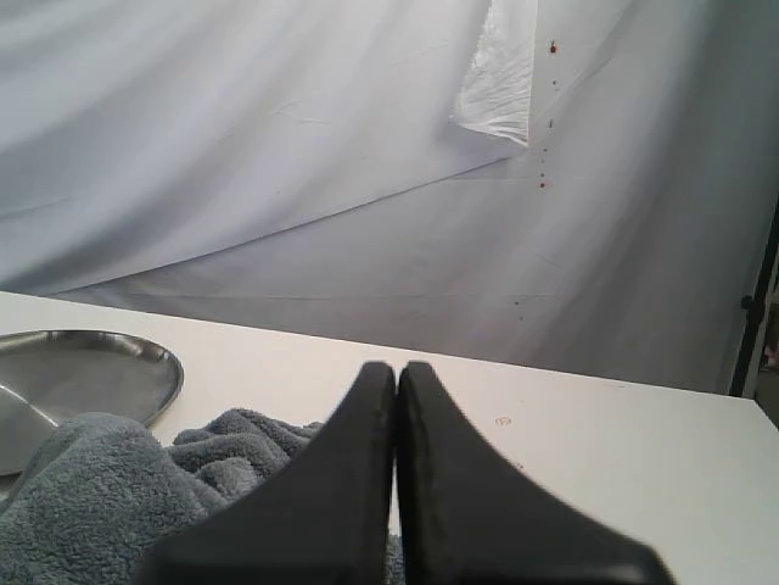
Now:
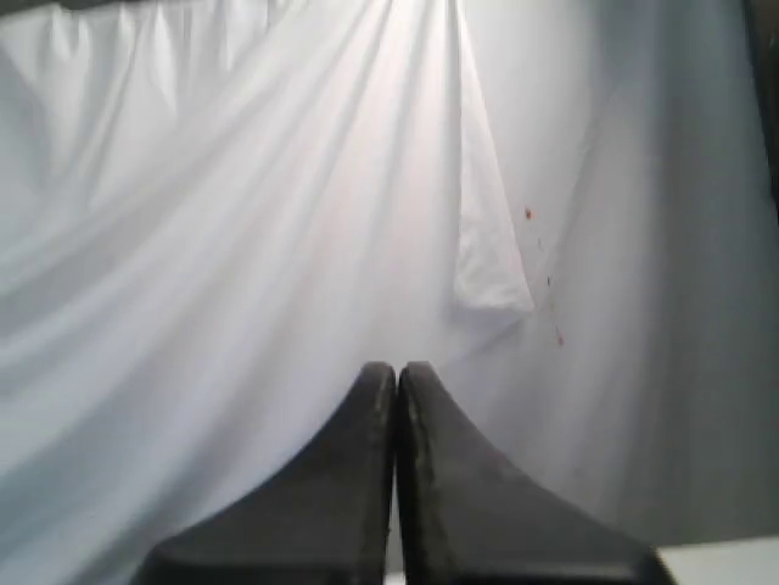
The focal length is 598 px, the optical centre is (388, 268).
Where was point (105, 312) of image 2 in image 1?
[77, 39]
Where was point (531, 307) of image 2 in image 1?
[525, 144]
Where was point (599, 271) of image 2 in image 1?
[604, 124]
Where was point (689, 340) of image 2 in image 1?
[665, 214]
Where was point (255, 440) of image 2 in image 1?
[220, 212]
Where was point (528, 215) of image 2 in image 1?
[553, 49]
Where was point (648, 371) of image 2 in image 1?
[616, 234]
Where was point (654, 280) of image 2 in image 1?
[654, 147]
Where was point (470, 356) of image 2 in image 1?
[451, 181]
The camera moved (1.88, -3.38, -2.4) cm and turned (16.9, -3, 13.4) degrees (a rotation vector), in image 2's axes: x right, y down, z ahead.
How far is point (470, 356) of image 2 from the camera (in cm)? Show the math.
Same point in image 1: (451, 181)
Lens distortion: small
Without the rotation = (451, 181) rotated by (-16.9, 3, -13.4) degrees = (481, 341)
Parallax in y = 341 - 356 = -15 px
Pixels from centre = 341 - 268 = 73 px
Depth = (focal length * move down - pixels from centre * move ahead) / parallax = (598 * (-3.38) - 73 * (-2.4)) / (-15) = (-2021.24 - (-175.2)) / (-15) = -1846.04 / (-15) = 123.1 cm
